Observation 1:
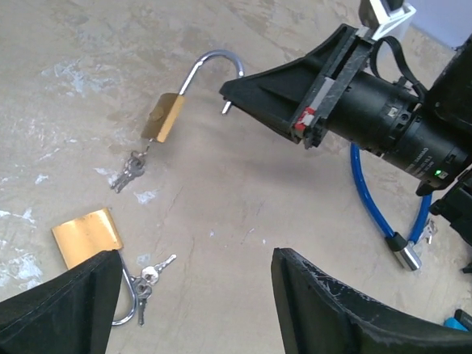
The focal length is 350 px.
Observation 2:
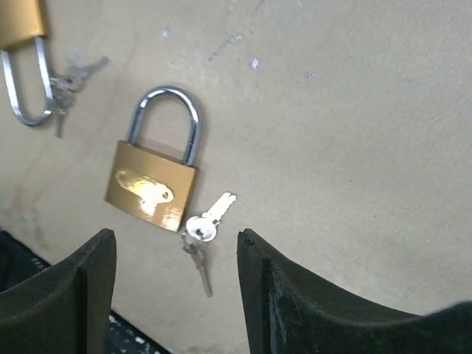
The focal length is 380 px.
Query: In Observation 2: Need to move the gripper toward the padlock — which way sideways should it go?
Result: left
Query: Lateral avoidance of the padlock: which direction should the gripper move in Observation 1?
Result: right
